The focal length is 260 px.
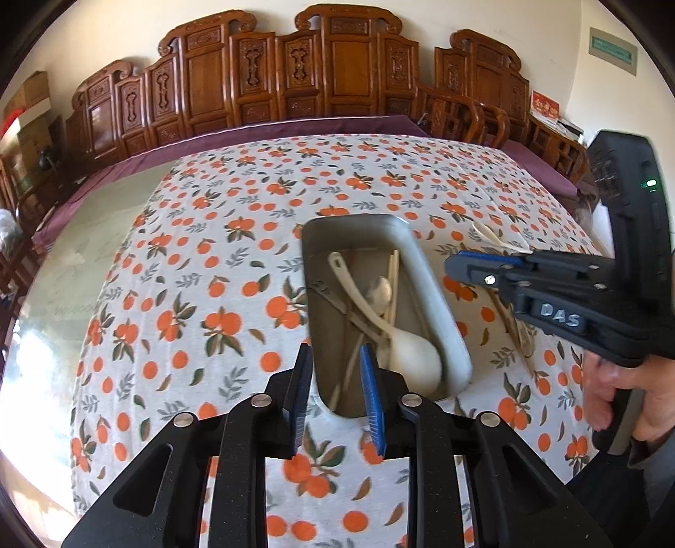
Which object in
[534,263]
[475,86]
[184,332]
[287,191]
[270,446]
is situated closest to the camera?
[270,446]

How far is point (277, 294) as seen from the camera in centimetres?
28.3

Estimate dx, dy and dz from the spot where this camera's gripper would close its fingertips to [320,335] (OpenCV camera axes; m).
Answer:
(-0.016, 0.013, 0.122)

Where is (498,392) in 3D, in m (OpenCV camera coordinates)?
(0.166, 0.108, 0.212)

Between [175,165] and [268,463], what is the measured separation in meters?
0.682

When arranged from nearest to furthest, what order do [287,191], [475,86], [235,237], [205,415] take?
[205,415] → [235,237] → [287,191] → [475,86]

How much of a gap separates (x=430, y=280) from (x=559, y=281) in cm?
14.4

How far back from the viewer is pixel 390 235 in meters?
0.306

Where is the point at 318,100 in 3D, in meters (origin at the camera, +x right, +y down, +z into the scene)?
(-0.088, -0.893, 1.008)

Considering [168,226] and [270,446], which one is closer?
[270,446]

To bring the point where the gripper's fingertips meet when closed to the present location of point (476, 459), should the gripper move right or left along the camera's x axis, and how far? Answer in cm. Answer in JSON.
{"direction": "right", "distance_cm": 4.3}

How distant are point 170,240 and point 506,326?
19.03 inches

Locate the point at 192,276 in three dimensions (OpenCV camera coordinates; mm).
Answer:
(-186, -13, 297)

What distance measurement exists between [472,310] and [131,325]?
1.372 feet

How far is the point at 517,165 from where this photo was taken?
23.38 inches

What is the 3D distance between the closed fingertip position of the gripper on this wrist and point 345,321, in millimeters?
133

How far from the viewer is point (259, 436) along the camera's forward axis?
0.221 ft

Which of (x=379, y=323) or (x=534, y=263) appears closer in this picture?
(x=534, y=263)

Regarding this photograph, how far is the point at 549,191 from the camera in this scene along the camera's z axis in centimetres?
79.9

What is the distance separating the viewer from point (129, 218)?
387 mm

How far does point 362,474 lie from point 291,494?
6.2 centimetres

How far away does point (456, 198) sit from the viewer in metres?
0.422

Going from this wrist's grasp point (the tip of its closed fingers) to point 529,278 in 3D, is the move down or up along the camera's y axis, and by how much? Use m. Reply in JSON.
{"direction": "up", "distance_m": 0.039}

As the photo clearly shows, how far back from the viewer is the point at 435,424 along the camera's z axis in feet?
0.219

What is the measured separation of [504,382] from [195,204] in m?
0.530

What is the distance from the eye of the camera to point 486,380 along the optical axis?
0.221 meters

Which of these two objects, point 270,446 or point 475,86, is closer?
point 270,446
